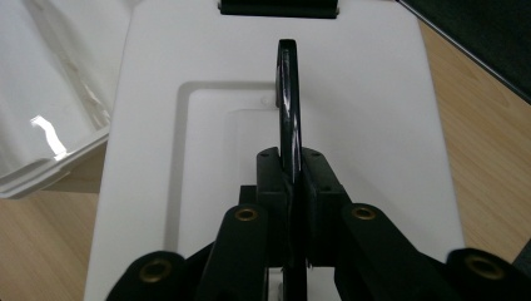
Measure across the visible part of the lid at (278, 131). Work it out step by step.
True size ≈ 18.3 cm
Edge pixels: (107, 152), (437, 113)
Apparent size = √((437 − 107)² + (152 − 113)²) = 332 px
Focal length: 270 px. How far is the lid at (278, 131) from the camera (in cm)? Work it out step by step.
Depth = focal length × true size / apparent size = 270 × 18.3 / 332 = 14.9 cm
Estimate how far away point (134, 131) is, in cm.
13.9
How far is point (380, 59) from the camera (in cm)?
16.8
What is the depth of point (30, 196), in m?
0.32
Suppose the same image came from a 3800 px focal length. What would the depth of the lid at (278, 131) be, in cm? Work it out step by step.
Depth = focal length × true size / apparent size = 3800 × 18.3 / 332 = 209.5 cm
